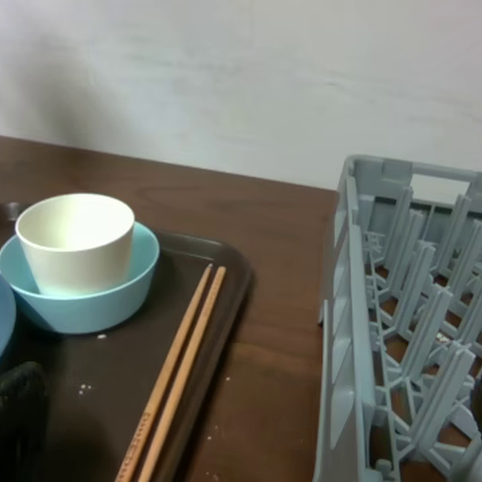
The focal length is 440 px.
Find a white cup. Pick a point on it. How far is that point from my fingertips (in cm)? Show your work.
Where the fingertips would meet: pixel (253, 398), depth: about 9.5 cm
White cup: pixel (75, 228), depth: about 33.3 cm
Forward = object depth - fingertip depth = 33.3 - 9.5 = 23.8 cm
Right of the fingertips: about -13.7 cm
Down from the fingertips: about -4.3 cm
Total distance = sqrt(forward^2 + right^2 + down^2) = sqrt(23.8^2 + (-13.7)^2 + (-4.3)^2) = 27.8 cm
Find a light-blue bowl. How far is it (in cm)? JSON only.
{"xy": [90, 313], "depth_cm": 31.3}
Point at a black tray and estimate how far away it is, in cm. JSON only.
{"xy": [114, 363], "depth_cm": 30.5}
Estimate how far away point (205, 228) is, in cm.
48.5
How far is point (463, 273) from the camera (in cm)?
40.4
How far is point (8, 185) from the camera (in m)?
0.528
